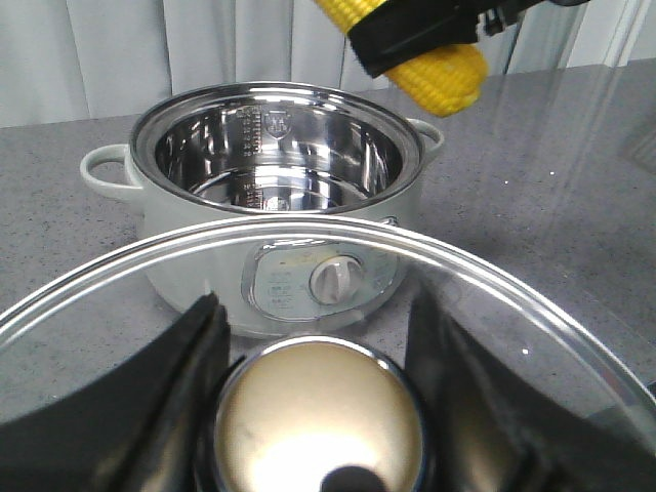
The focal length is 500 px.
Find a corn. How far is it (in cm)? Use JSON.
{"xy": [443, 79], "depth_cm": 30.9}
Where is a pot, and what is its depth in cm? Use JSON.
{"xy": [236, 151], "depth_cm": 50.5}
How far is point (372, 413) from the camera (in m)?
0.093
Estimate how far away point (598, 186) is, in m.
0.665
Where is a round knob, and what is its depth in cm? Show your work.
Pixel: (335, 279)
Opposite edges: (311, 288), (362, 271)
Size in pixels = √((362 − 311)² + (288 − 271)²) = 54 px
Physical size ≈ 3.7 cm
Distance from the camera = focal length × physical size ÷ size in pixels = 500 × 3.7 ÷ 54 = 34.3 cm
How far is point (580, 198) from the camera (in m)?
0.636
